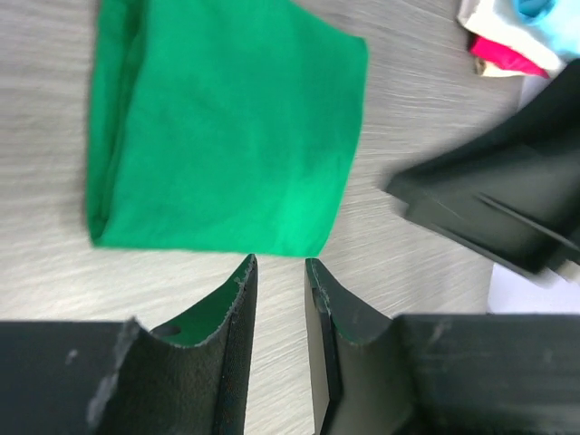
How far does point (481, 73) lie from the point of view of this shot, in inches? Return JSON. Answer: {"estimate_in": 19.9}
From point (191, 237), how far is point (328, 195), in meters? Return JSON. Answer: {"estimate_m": 0.134}
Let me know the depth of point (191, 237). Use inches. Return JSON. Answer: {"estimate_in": 9.8}
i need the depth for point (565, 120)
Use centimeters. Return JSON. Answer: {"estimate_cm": 15.6}
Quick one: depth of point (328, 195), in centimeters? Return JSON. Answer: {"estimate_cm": 32.6}
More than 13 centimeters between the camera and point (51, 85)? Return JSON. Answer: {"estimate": true}
